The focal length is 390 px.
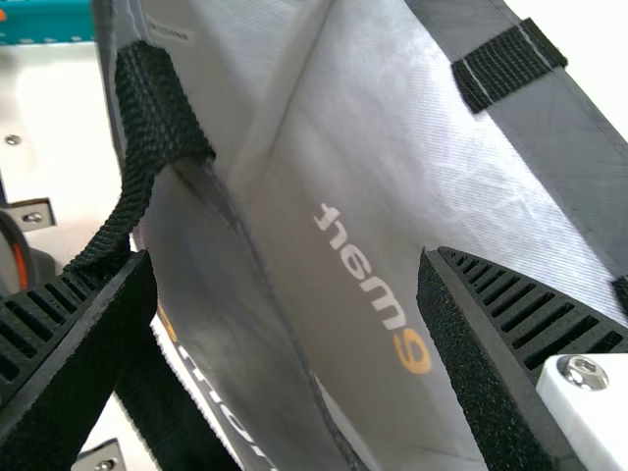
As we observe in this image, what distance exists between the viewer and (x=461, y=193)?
0.20 meters

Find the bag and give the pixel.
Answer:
[286,186]

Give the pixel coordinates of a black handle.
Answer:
[147, 103]

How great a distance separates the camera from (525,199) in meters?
0.18

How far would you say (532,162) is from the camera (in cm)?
17.0

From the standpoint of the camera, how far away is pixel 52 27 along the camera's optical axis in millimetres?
501

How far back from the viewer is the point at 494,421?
70 mm

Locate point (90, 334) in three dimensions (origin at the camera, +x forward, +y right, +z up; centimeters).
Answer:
(7.8, -4.6, -2.0)

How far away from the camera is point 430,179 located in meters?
0.21

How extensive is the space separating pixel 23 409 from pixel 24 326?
2.1cm

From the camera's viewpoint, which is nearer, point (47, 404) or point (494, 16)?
point (47, 404)

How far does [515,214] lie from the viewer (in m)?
0.18

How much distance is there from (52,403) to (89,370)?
12 millimetres

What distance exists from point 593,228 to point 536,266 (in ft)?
0.09

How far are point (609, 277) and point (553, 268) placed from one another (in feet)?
0.07

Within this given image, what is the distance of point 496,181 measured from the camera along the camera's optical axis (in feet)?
0.60

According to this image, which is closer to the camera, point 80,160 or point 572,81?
point 572,81

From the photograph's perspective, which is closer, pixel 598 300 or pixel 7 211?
pixel 598 300

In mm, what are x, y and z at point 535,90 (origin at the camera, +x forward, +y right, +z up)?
(162, 94, 61)
